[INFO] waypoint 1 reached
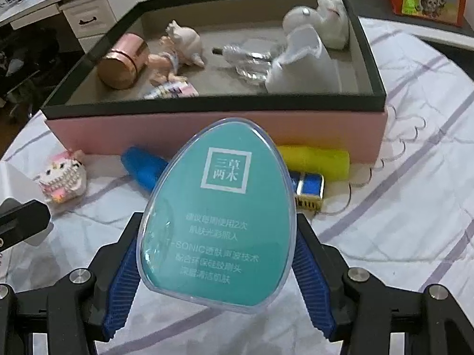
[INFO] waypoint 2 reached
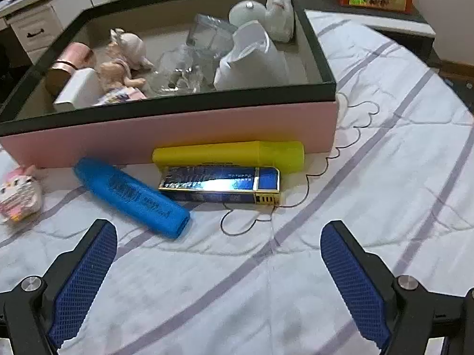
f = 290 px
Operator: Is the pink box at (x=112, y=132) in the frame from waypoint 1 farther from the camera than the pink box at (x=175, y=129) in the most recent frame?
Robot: Yep
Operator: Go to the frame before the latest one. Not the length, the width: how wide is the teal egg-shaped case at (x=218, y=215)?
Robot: About 5.1 cm
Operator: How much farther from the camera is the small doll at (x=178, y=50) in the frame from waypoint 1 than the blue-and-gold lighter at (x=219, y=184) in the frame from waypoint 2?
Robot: 10.5 cm
